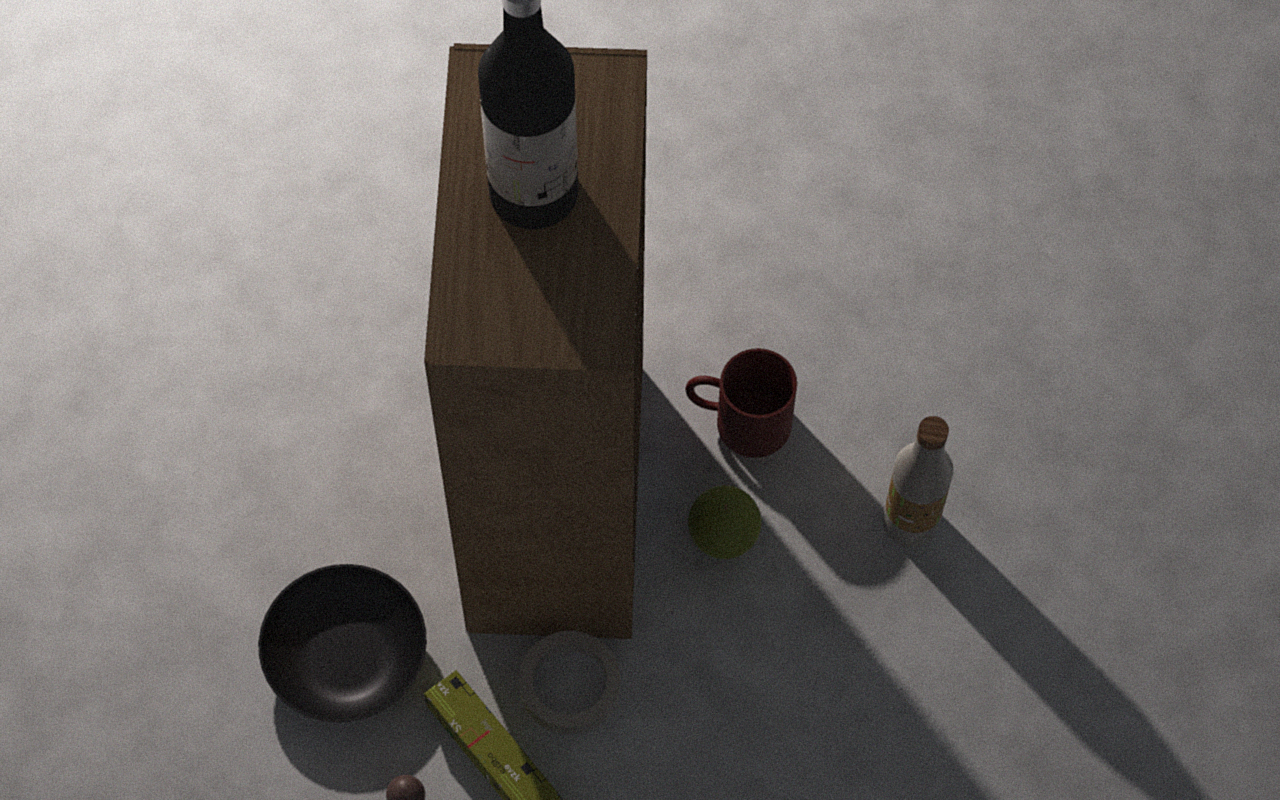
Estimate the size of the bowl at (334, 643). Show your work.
Physical span ≈ 17.2 cm
Edges: (258, 643), (426, 643)
Apparent span = 426 - 258 = 168 px
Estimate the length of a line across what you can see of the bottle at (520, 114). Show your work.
Physical span ≈ 7.4 cm
Edges: (482, 116), (575, 112)
Apparent span = √((575 - 482)² + (116 - 112)²) = 93 px
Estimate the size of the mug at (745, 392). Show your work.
Physical span ≈ 10.9 cm
Edges: (728, 361), (777, 450)
Apparent span = √((777 - 728)² + (450 - 361)²) = 102 px
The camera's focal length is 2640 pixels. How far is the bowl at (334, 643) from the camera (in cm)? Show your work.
Depth = focal length × physical span / apparent span = 2640 × 17.2 / 168 = 270.3 cm
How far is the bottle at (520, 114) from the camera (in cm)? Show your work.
Depth = focal length × physical span / apparent span = 2640 × 7.4 / 93 = 210.1 cm
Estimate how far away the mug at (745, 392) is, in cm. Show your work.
Depth = focal length × physical span / apparent span = 2640 × 10.9 / 102 = 282.1 cm
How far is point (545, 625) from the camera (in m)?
2.708
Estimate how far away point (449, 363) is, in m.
2.168
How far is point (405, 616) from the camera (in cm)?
272.3
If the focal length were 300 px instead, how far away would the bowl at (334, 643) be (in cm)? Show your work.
Depth = focal length × physical span / apparent span = 300 × 17.2 / 168 = 30.7 cm
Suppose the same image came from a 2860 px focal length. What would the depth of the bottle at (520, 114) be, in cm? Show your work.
Depth = focal length × physical span / apparent span = 2860 × 7.4 / 93 = 227.6 cm
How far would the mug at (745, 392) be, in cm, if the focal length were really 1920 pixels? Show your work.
Depth = focal length × physical span / apparent span = 1920 × 10.9 / 102 = 205.2 cm
